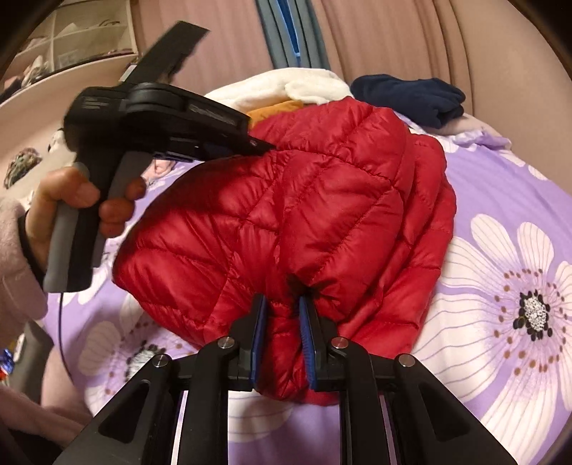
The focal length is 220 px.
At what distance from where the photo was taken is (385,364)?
70mm

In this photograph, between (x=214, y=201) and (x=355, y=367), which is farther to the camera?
(x=214, y=201)

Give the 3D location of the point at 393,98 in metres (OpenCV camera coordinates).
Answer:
(0.238, -0.318, 0.400)

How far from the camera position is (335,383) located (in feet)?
0.217

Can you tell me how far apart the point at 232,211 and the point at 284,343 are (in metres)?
0.072

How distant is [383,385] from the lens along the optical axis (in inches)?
2.53

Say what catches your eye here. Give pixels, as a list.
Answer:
- red puffer jacket (315,200)

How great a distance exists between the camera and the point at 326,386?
0.219 ft

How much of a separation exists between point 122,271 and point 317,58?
3.648 ft

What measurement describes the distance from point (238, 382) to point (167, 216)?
0.098m

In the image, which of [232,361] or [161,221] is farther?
[161,221]

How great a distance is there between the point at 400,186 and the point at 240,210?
3.34 inches

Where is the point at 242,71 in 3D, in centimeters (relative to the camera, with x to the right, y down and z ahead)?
(-22.5, -82.7, 88.0)

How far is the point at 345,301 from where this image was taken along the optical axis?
10.2cm

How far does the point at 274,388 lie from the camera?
0.096 metres

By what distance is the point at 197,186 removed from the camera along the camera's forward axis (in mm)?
125

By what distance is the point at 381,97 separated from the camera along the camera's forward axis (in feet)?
1.393

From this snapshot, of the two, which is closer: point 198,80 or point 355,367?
point 355,367
